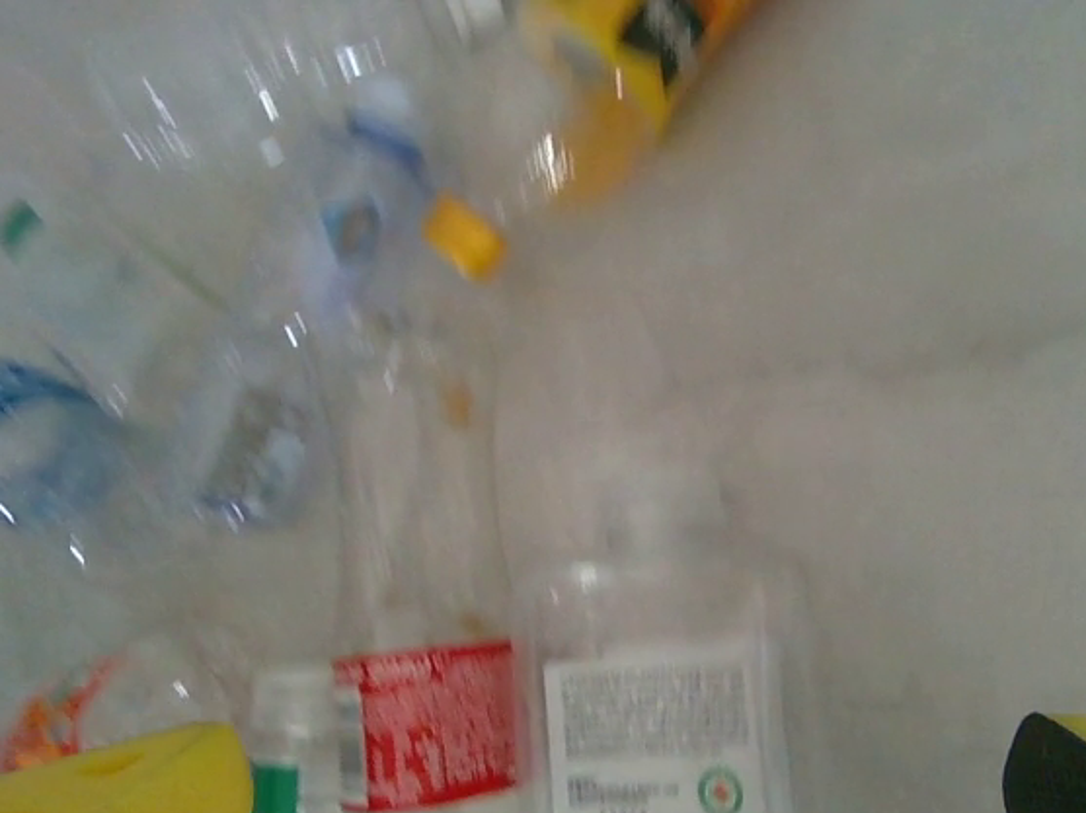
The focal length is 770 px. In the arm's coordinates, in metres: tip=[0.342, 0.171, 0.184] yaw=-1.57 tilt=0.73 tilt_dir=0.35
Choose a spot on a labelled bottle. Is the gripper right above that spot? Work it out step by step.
Labelled bottle: at (673, 800)
Spot straight below the gripper: (759, 695)
Error right in the image ≈ -0.024 m
Error up in the image ≈ -0.027 m
Image right, in the arm's axes = (cos(yaw), sin(yaw)) = (cos(-1.57), sin(-1.57)) = (0.001, -1.000)
Image up, in the arm's axes = (-sin(yaw), cos(yaw)) = (1.000, 0.001)
Move = error right × image right + error up × image up = -0.024 × (0.001, -1.000) + (-0.027) × (1.000, 0.001) = (-0.027, 0.024) m
Target = tip + move = (0.342, 0.171) + (-0.027, 0.024) = (0.315, 0.195) m
Length of the move = √((-0.027)² + 0.024²) = 0.036 m
Lined up (within 0.02 m)? 0.036 ≥ 0.02, so no
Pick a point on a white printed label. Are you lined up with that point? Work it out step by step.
White printed label: at (656, 755)
Spot straight below the gripper: (759, 695)
Error right in the image ≈ -0.029 m
Error up in the image ≈ -0.016 m
Image right, in the arm's axes = (cos(yaw), sin(yaw)) = (cos(-1.57), sin(-1.57)) = (0.001, -1.000)
Image up, in the arm's axes = (-sin(yaw), cos(yaw)) = (1.000, 0.001)
Move = error right × image right + error up × image up = -0.029 × (0.001, -1.000) + (-0.016) × (1.000, 0.001) = (-0.016, 0.029) m
Target = tip + move = (0.342, 0.171) + (-0.016, 0.029) = (0.326, 0.200) m
Length of the move = √((-0.016)² + 0.029²) = 0.033 m
Lined up (within 0.02 m)? 0.033 ≥ 0.02, so no
